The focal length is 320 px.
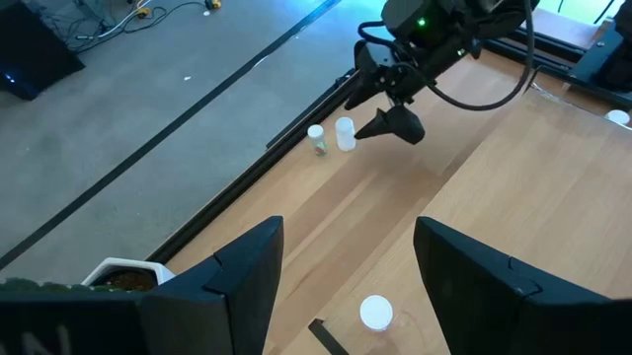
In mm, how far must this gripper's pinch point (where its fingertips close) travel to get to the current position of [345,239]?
405

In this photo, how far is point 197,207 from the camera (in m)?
1.58

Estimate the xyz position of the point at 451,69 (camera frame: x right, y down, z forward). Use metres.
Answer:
(0.275, -0.230, 0.658)

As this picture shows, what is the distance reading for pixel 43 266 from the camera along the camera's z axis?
5.095 feet

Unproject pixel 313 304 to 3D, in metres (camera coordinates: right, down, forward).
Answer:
(-0.008, 0.181, 0.465)

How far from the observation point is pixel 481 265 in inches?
2.72

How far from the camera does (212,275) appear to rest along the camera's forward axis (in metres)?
0.07

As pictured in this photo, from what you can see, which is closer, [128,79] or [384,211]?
[384,211]

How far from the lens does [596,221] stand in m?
0.32

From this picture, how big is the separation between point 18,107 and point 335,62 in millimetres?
2238

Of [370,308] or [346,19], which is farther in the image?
[346,19]

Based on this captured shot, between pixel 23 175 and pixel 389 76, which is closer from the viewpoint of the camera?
pixel 389 76

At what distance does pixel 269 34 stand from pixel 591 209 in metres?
2.25

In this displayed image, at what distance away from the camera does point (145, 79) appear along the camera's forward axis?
7.114 feet

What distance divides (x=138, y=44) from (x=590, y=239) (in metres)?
2.86

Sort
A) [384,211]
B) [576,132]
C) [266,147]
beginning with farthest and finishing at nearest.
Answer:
[266,147] > [384,211] > [576,132]

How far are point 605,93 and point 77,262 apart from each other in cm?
201.5

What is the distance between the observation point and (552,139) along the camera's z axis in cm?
37.6

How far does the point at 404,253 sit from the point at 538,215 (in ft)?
0.49

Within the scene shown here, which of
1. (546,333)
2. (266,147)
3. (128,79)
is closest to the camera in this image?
(546,333)

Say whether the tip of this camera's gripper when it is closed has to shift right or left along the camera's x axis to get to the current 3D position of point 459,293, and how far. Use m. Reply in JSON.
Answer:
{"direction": "right", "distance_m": 0.024}

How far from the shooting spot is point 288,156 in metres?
0.60

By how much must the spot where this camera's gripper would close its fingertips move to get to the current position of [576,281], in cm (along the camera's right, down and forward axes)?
(23.3, 7.7, 18.9)

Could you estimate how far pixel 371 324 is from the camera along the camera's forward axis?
25.2 cm

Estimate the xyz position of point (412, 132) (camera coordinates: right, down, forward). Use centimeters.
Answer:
(13.3, -6.8, 45.5)

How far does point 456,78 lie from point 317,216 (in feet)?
1.31

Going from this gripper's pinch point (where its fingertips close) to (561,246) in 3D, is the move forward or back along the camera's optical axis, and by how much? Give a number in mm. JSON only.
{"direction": "forward", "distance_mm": 207}
